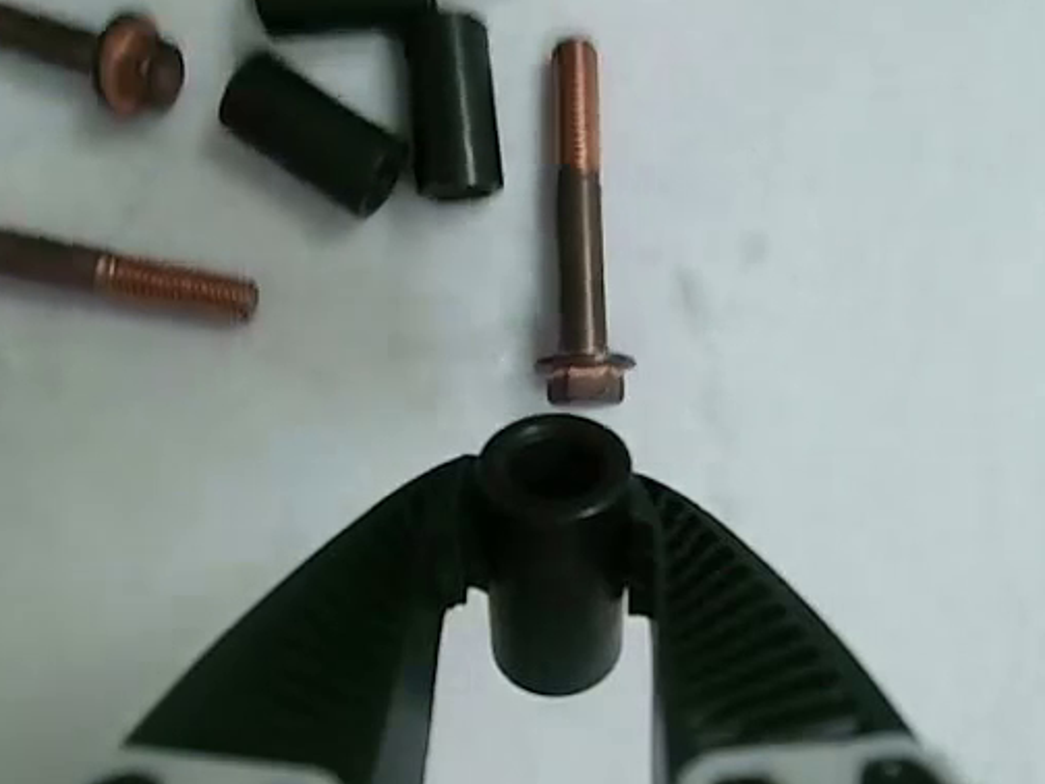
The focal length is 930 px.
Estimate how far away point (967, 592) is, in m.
0.195
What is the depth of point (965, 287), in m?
0.200
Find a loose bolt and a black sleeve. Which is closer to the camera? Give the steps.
Loose bolt: at (575, 210), depth ~ 19.1 cm
Black sleeve: at (556, 563), depth ~ 11.6 cm
Depths: 11.6 < 19.1
Closer: black sleeve
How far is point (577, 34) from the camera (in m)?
0.202
